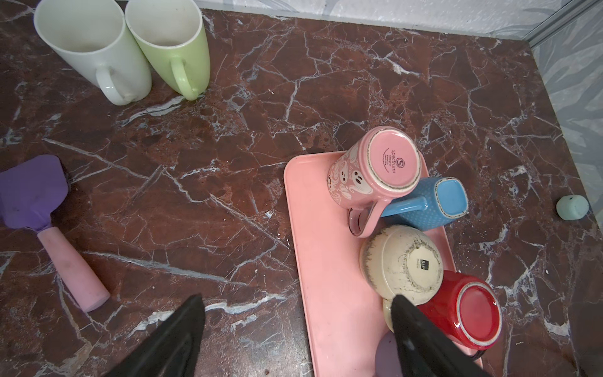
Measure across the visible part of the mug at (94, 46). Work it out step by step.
Real size: about 8.0 cm
Edges: (74, 69), (123, 16)
Size in the image = sqrt((123 - 74)^2 + (69 - 16)^2) = 72 px
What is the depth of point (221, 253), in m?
0.30
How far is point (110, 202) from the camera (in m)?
0.29
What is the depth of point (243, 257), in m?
0.31
